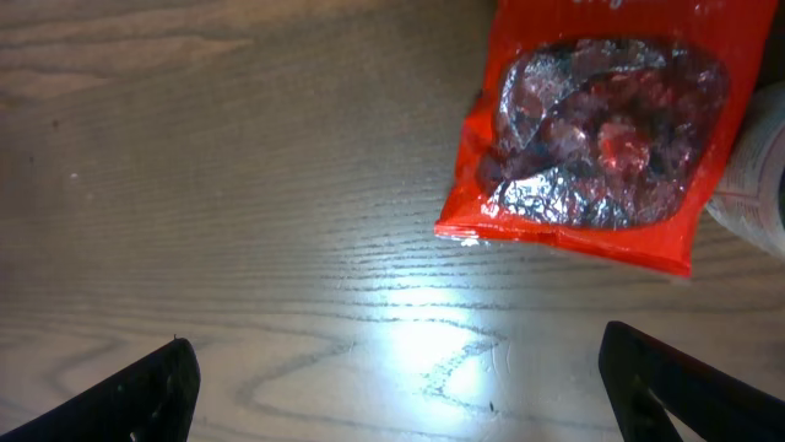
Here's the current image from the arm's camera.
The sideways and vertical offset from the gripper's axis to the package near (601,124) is 8.0 centimeters right and 4.1 centimeters up.
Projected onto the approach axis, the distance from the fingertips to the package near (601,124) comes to 8.0 centimeters.
